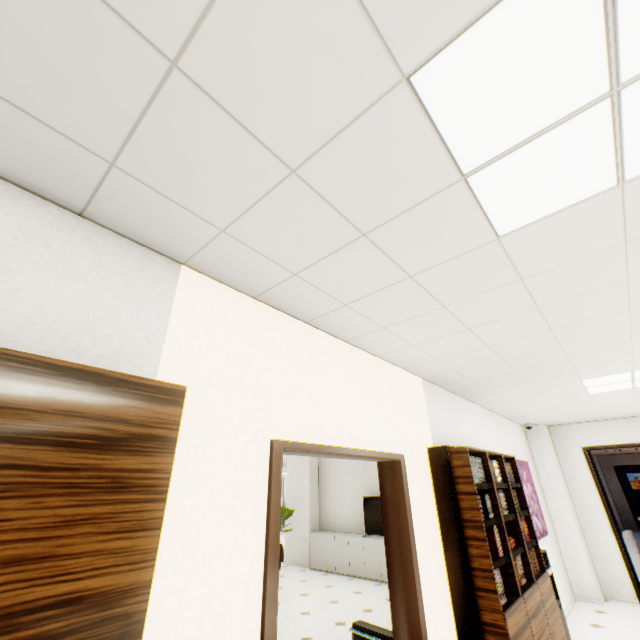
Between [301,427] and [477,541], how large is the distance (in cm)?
206

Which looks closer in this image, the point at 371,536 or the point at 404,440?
the point at 404,440

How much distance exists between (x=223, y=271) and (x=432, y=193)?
3.93ft

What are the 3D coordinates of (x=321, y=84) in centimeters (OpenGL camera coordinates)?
(0, 75, -102)

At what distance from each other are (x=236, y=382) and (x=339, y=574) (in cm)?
825

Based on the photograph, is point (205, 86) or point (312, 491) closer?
point (205, 86)

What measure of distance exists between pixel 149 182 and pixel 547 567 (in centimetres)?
571

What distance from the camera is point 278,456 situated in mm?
1866

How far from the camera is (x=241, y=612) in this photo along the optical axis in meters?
1.46

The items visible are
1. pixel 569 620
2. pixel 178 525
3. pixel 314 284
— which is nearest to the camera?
pixel 178 525

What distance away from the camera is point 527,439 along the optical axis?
7.02 metres

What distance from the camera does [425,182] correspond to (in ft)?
4.45

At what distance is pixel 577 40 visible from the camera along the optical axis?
3.05 ft

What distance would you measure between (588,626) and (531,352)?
15.8ft

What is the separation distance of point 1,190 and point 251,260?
1.05 metres

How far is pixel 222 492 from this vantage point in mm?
1577

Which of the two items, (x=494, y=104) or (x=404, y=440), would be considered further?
(x=404, y=440)

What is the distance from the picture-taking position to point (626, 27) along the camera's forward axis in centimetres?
91

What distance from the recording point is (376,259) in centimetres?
181

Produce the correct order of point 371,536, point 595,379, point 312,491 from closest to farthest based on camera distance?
point 595,379 < point 371,536 < point 312,491

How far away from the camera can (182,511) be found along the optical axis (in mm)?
1416

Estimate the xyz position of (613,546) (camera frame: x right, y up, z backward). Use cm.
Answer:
(545, -421, -594)

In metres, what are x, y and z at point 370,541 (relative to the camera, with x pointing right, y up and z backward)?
(1.17, -5.15, -7.44)
